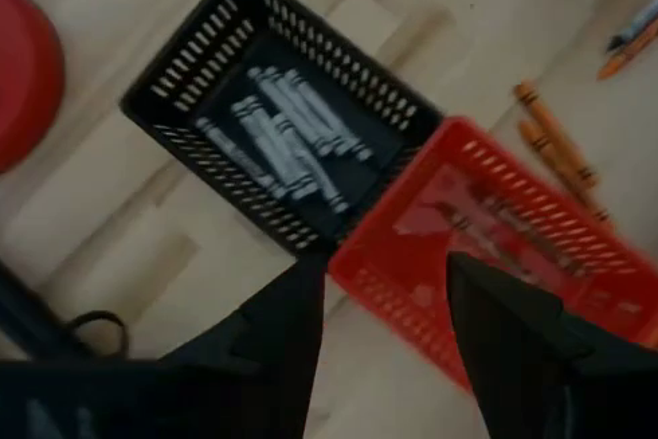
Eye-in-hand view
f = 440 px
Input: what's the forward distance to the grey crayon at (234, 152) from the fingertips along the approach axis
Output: The forward distance from the fingertips along the gripper's pointing direction to the grey crayon at (234, 152) is 18.1cm.
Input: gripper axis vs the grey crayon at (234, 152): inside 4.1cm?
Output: No
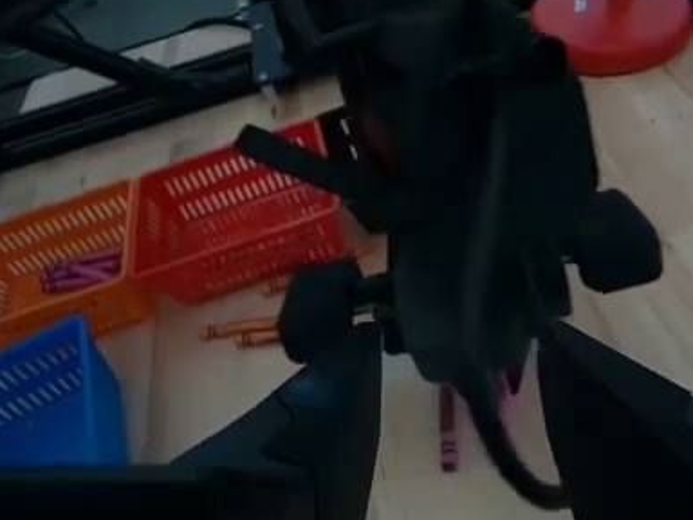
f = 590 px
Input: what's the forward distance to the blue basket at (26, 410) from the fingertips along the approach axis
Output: The forward distance from the fingertips along the gripper's pointing direction to the blue basket is 23.4cm.
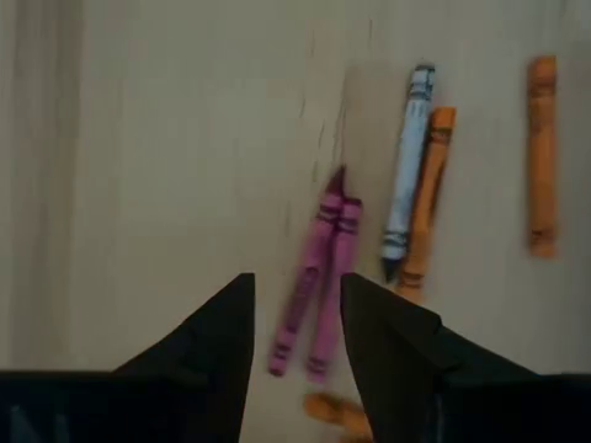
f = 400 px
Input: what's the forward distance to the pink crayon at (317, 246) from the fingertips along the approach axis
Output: The forward distance from the fingertips along the gripper's pointing direction to the pink crayon at (317, 246) is 5.8cm.
